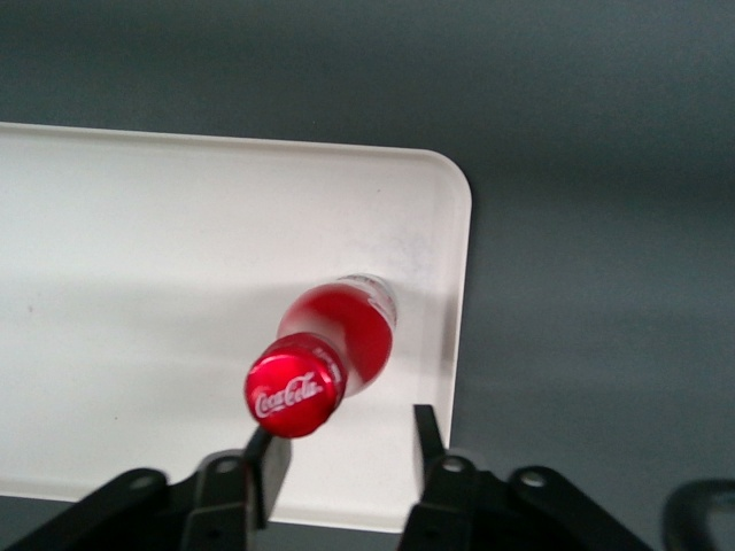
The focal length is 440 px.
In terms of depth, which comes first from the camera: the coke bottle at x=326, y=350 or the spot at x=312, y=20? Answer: coke bottle at x=326, y=350
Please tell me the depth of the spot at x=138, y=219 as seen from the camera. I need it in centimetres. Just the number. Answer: 31.1
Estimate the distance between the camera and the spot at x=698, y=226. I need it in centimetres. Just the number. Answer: 30.3
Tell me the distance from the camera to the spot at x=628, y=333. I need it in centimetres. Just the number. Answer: 31.0
